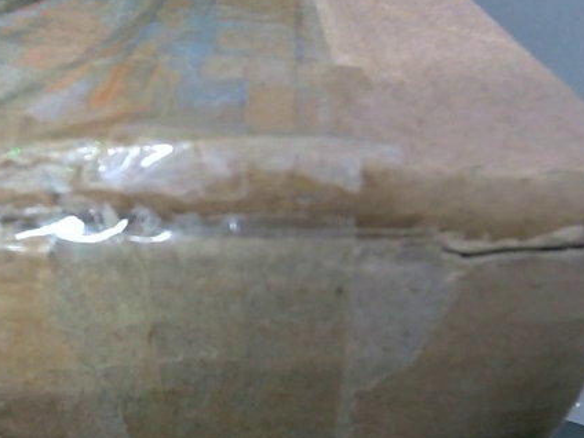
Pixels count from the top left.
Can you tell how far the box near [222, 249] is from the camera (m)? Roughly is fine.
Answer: Looks like 0.05 meters.
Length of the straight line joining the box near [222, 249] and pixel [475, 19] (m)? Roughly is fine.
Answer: Around 0.05 meters, point to point.
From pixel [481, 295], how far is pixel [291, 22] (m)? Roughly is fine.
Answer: 0.04 meters
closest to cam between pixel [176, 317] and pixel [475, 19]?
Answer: Pixel [176, 317] is nearer the lens.
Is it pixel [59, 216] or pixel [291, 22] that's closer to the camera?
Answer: Going with pixel [59, 216].
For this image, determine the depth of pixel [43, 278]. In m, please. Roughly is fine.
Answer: I'd say 0.05 meters.
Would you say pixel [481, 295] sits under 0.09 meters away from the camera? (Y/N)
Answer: Y
